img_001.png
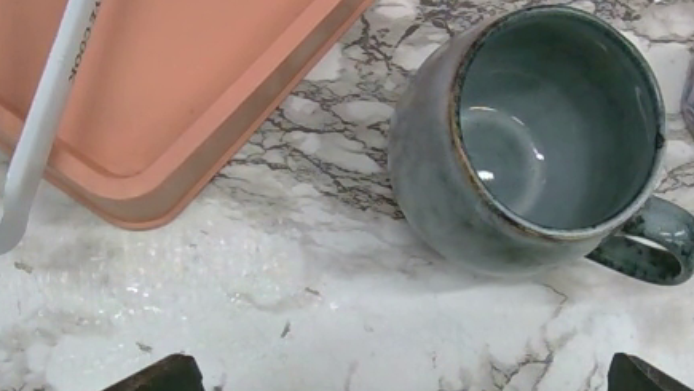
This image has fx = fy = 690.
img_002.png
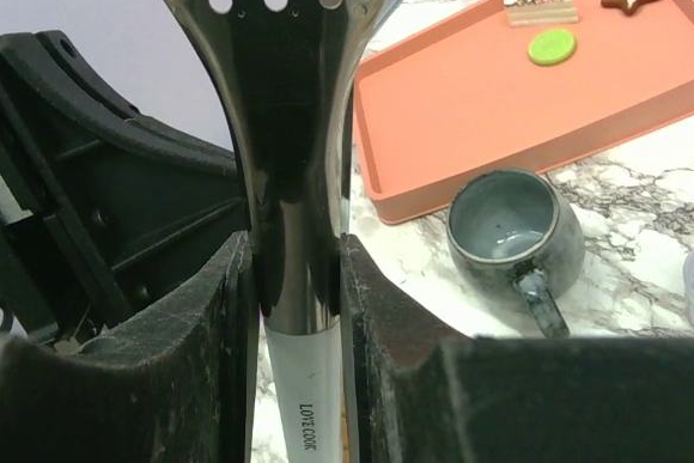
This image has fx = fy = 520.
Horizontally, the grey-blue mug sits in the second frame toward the right.
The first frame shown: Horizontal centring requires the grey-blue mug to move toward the left.
